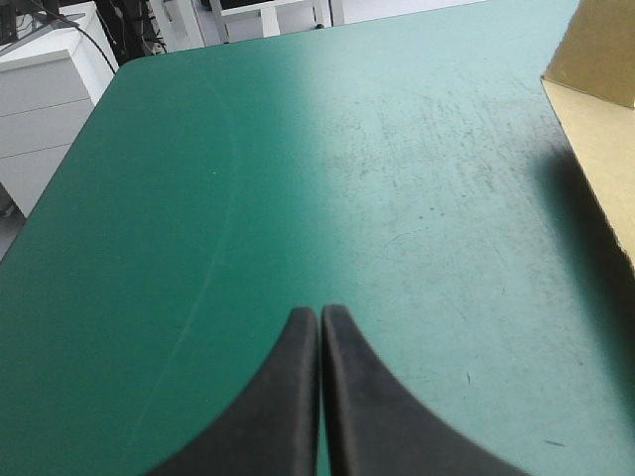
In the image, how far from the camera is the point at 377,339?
0.31m

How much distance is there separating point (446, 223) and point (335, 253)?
90 millimetres

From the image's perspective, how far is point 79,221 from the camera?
1.491 ft

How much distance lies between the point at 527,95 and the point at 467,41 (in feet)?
0.50

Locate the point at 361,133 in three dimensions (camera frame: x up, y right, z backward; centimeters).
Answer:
(8.2, 4.9, -49.8)

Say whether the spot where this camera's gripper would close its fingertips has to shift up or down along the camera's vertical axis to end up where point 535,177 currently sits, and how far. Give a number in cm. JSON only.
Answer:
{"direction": "up", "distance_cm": 6.2}

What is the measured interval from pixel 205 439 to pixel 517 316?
28.6 centimetres

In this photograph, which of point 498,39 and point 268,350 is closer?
point 268,350

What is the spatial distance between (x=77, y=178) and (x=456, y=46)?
467 mm

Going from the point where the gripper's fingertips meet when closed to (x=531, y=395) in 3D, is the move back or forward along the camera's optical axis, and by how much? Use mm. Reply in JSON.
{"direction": "forward", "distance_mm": 153}

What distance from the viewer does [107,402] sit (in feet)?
1.01

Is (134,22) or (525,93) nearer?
(525,93)

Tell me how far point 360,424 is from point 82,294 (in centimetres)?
36.7

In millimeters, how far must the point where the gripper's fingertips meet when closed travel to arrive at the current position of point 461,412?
188

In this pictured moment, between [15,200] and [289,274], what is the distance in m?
1.71

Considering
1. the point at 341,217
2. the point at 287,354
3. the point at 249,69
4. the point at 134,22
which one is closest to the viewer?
the point at 287,354

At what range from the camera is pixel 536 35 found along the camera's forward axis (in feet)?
1.98

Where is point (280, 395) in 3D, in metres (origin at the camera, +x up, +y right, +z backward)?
(-0.029, -0.005, -0.079)

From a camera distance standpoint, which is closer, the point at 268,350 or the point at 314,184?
the point at 268,350

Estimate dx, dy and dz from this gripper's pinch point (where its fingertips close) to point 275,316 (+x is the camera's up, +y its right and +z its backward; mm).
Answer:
(-40, -28, -219)

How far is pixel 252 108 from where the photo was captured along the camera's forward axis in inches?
22.51

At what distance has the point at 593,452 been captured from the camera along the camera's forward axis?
0.25 meters

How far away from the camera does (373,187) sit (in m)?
0.43

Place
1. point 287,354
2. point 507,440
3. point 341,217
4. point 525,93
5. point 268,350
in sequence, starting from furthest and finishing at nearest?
point 525,93
point 341,217
point 268,350
point 507,440
point 287,354

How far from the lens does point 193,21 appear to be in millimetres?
2087

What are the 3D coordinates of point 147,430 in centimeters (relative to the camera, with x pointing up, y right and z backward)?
(-12.8, -9.8, -29.1)

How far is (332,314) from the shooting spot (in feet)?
0.37
